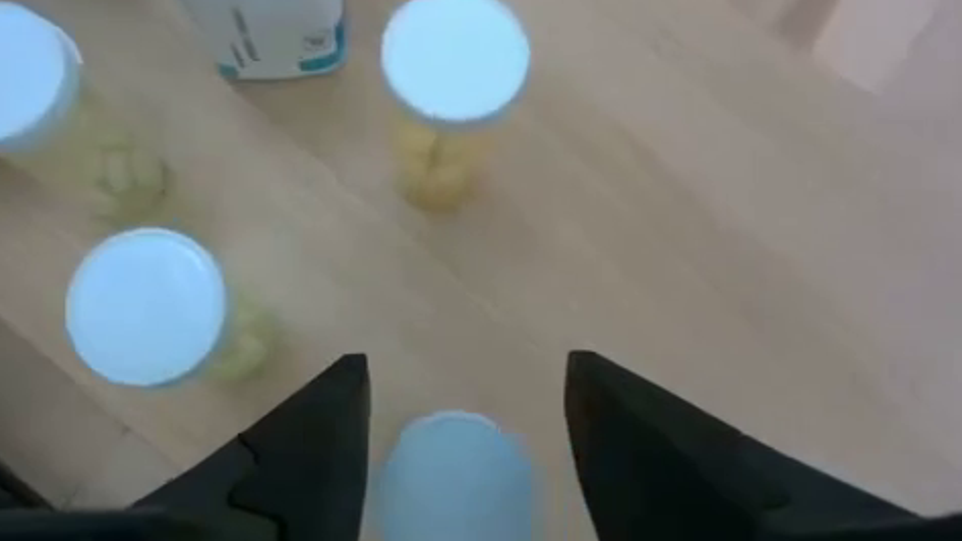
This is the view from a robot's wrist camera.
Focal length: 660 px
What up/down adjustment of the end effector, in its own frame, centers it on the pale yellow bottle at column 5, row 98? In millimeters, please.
up by 45 mm
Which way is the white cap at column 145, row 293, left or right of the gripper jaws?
left
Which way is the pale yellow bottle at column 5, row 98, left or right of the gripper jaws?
left
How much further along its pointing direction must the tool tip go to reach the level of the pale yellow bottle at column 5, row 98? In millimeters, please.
18 mm
